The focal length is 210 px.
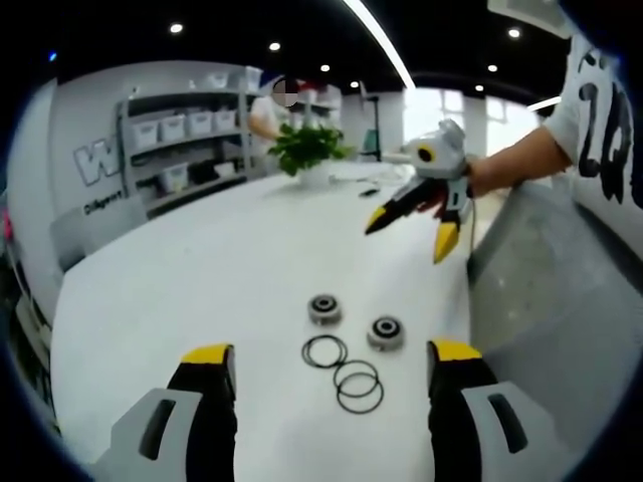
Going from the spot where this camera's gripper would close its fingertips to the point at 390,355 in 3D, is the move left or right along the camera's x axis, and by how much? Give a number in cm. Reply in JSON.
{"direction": "right", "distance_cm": 6.4}

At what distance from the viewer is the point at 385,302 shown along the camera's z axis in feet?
0.89

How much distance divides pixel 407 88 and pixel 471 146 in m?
1.93

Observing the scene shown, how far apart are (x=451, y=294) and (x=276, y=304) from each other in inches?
9.93

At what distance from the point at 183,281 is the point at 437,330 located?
1.386 ft

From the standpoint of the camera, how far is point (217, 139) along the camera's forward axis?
231.3 centimetres

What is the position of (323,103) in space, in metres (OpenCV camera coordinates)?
(-0.065, -2.735, 3.466)

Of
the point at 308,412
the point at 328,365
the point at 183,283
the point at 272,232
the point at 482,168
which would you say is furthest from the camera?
the point at 272,232

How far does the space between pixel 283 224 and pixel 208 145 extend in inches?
99.59

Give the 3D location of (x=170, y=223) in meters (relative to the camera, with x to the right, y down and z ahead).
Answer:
(-0.623, -0.089, 0.683)

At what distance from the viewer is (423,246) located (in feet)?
1.31

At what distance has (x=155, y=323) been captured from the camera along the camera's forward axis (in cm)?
23.2

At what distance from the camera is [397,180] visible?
3.366ft

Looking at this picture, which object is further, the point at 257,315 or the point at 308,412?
the point at 257,315

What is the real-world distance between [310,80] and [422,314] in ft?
15.17

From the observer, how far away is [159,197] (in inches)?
74.13

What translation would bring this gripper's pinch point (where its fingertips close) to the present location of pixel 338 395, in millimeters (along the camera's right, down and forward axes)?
(7, 80, 46)

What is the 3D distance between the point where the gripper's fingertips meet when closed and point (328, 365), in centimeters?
10.3

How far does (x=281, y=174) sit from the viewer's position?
1503 mm

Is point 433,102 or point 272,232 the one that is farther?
point 433,102

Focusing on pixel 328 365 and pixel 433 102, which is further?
pixel 433 102

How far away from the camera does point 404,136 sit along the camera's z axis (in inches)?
162.66

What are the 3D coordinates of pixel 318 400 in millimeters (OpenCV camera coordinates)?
(-7, 142, 159)

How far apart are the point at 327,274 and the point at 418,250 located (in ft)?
0.62

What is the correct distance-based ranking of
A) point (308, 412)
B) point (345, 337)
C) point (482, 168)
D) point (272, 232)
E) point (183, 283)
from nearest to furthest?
point (308, 412) → point (345, 337) → point (482, 168) → point (183, 283) → point (272, 232)

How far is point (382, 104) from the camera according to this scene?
407.9cm

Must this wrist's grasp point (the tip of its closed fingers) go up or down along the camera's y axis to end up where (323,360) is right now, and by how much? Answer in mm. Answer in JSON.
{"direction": "down", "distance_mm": 62}
